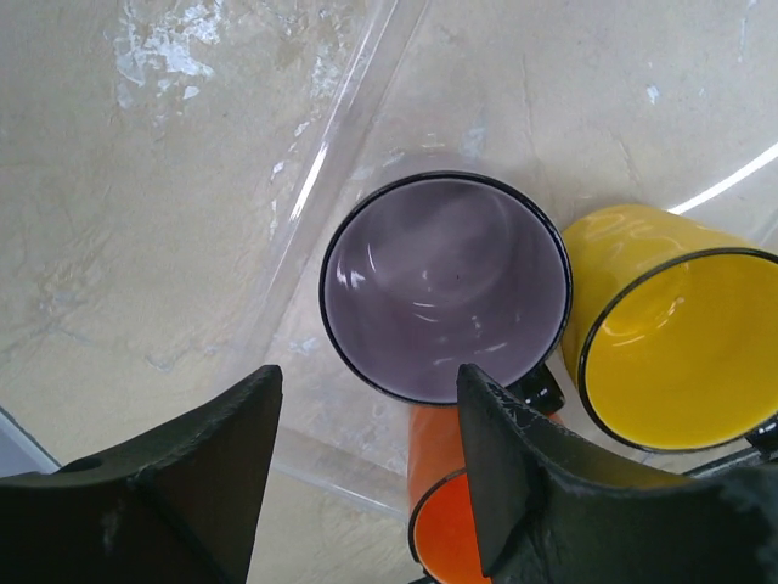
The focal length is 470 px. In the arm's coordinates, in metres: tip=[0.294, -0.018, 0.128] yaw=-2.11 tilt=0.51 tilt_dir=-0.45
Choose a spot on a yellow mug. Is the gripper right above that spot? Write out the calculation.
Yellow mug: pixel (671, 337)
Spot straight below the gripper: (388, 276)
Gap right in the image ≈ 0.145 m
Gap up in the image ≈ -0.024 m
Image right, in the arm's axes = (cos(yaw), sin(yaw)) = (cos(-2.11), sin(-2.11)) = (-0.513, -0.858)
Image up, in the arm's axes = (-sin(yaw), cos(yaw)) = (0.858, -0.513)
Move = gap right * image right + gap up * image up = 0.145 * (-0.513, -0.858) + (-0.024) * (0.858, -0.513) = (-0.095, -0.112) m
Goal = tip + move = (0.294, -0.018) + (-0.095, -0.112) = (0.199, -0.130) m
Distance to move = sqrt((-0.095)^2 + (-0.112)^2) = 0.147 m
Lined up (within 0.02 m)? 0.147 >= 0.02, so no
